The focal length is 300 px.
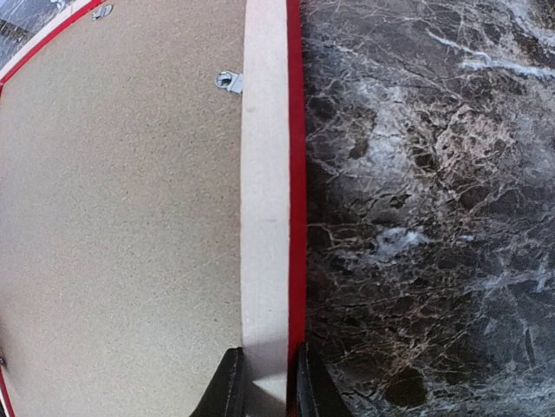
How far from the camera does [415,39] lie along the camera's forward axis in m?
0.090

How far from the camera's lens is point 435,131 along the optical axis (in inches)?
3.46

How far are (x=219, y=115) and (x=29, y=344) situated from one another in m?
0.222

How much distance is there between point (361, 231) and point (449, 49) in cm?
7.6

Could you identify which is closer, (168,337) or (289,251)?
(289,251)

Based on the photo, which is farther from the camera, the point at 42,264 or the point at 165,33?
the point at 42,264

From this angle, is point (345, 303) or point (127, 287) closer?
point (345, 303)

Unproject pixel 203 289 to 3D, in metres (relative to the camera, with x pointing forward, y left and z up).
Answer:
(0.106, 0.025, -0.030)

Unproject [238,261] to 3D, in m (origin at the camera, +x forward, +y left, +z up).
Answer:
(0.102, 0.011, -0.018)

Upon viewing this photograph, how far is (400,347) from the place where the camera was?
0.088 metres

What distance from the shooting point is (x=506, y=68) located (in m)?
0.077

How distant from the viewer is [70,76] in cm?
14.5

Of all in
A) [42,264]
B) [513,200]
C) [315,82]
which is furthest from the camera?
[42,264]

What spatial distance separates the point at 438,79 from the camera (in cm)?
8.7

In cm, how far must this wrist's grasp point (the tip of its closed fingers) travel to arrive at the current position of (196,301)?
3.6

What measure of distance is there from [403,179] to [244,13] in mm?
95

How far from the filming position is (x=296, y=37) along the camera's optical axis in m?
0.098

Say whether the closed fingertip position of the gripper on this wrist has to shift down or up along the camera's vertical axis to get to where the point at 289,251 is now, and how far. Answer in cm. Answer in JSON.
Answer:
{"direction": "up", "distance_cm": 4.0}

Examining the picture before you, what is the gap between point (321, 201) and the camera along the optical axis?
101 mm

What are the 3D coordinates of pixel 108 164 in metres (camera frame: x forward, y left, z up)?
(0.126, 0.076, 0.021)

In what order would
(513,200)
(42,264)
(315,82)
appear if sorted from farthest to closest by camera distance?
(42,264) → (315,82) → (513,200)

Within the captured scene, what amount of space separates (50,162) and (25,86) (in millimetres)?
104

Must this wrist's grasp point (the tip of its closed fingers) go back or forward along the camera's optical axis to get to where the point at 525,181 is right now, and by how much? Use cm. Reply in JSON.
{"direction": "back", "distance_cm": 1.8}

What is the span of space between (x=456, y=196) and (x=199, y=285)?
9.7 centimetres

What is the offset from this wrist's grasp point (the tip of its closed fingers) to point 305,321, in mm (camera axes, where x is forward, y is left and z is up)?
(2, -12, 14)

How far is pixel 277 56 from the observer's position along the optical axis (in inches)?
3.42

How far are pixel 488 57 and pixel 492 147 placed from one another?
0.036m
